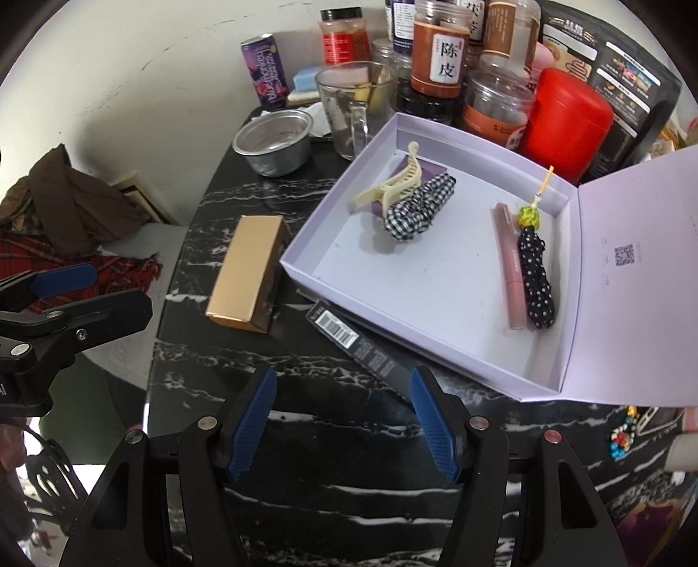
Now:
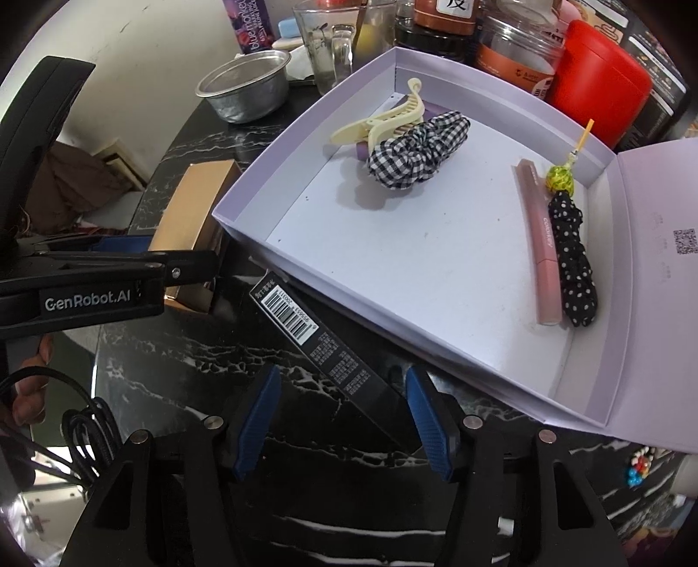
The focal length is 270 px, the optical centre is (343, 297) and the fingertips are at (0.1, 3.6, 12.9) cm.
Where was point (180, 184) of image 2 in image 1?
[236, 232]
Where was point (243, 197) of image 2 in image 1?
[298, 249]
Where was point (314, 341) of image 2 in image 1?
[356, 345]
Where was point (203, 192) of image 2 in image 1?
[261, 241]
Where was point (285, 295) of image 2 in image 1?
[332, 316]
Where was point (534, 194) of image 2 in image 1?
[506, 231]
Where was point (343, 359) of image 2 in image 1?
[376, 355]
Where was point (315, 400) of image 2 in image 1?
[352, 390]
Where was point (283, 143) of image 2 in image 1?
[323, 208]
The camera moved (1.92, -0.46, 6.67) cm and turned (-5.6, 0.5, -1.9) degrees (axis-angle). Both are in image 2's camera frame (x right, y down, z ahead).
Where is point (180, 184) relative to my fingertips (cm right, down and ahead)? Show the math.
In image 1: (236, 232)
Lens distortion: too large to triangulate
Depth by eye ≈ 15.3 cm
Right of the camera ≈ -11.6 cm
Down from the camera ≈ -8.1 cm
From the fingertips = (right, down, depth) - fingertips = (-11.6, -8.1, 15.3) - (0.1, 3.6, 12.9) = (-11.7, -11.7, 2.4) cm
If I closed now, would that point be between the fingertips? no
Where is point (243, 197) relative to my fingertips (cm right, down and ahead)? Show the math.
In image 1: (298, 249)
Lens distortion: too large to triangulate
Depth by eye ≈ 12.8 cm
Right of the camera ≈ -5.3 cm
Down from the camera ≈ -5.3 cm
From the fingertips = (right, down, depth) - fingertips = (-5.3, -5.3, 12.8) - (0.1, 3.6, 12.9) = (-5.4, -8.9, -0.1) cm
If I closed now, would that point be between the fingertips? no
